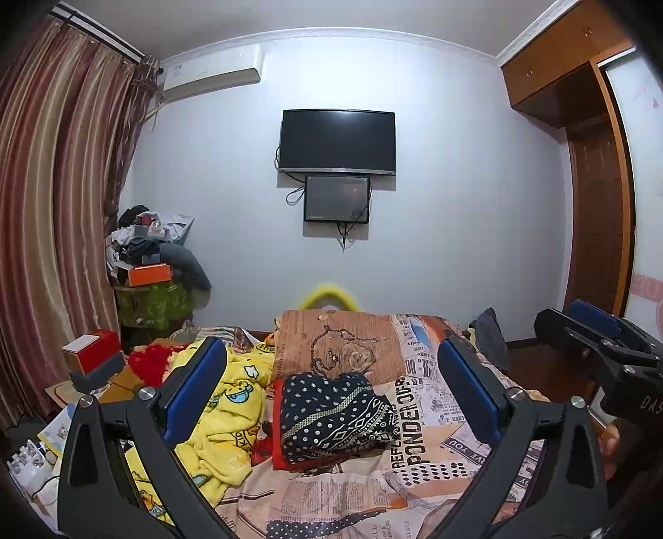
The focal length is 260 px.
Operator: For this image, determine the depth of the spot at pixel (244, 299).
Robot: 64.9 inches.
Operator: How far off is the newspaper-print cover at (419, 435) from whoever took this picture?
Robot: 16.2 inches.
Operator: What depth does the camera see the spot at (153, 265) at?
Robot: 45.6 inches.
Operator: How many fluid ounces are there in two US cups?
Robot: 16 fluid ounces
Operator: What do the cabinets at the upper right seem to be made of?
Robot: They seem to be made of brown wood.
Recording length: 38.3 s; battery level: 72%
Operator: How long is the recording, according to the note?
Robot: 38.3 s
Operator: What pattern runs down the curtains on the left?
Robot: Vertical stripes
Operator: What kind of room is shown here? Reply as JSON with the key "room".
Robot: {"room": "bedroom"}
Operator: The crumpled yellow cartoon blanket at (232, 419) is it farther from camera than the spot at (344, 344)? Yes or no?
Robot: No.
